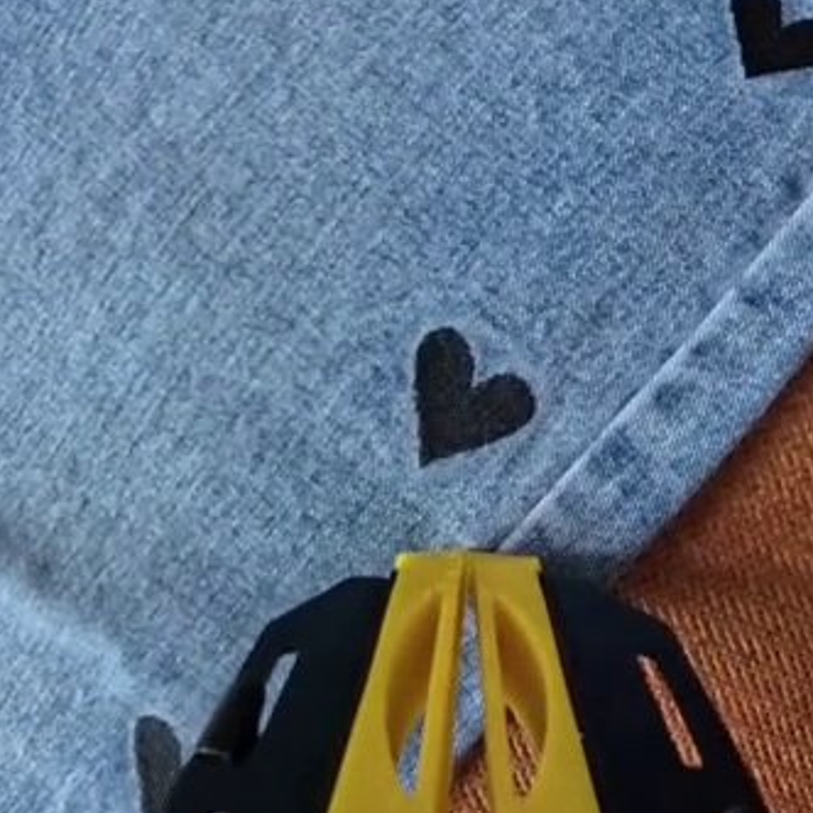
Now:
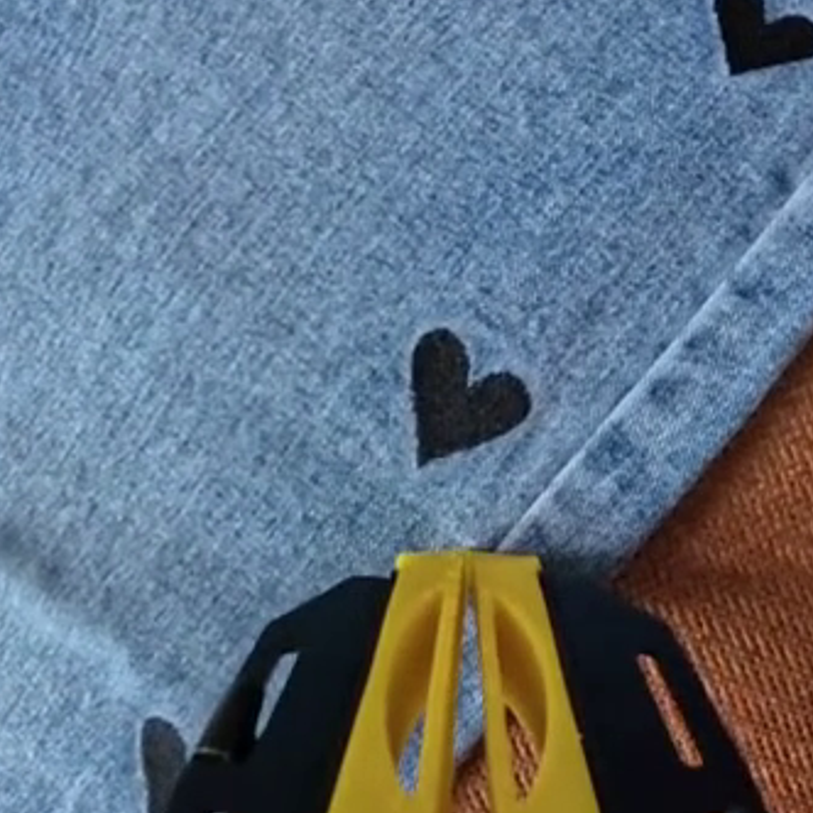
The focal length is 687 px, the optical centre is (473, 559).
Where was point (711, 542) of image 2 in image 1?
[711, 546]
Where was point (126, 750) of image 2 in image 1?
[119, 748]
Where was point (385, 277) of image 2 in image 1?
[389, 273]
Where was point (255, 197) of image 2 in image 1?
[256, 186]
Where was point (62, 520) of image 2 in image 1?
[52, 515]
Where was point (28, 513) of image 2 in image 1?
[17, 507]
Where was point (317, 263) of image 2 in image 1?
[319, 256]
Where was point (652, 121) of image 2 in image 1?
[665, 122]
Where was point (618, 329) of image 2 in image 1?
[625, 333]
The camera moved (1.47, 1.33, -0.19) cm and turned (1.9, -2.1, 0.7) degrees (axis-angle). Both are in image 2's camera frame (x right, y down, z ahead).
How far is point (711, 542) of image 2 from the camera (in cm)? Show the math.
Match in image 1: (711, 546)
Lens distortion: small
Without the rotation = (711, 546) rotated by (-1.9, 2.1, -0.7) degrees = (740, 566)
Shift in x = 740 - 711 = 29 px
Pixels from centre = 740 - 473 = 267 px
Depth = (focal length · move right - pixels from centre · move ahead) / shift = (687 · 1.47 - 267 · (-0.19)) / 29 = (1009.89 - (-50.73)) / 29 = 1060.62 / 29 = 36.6 cm
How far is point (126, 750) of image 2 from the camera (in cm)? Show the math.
Match in image 1: (119, 748)
Lens distortion: too large to triangulate
Estimated depth ≈ 39.1 cm
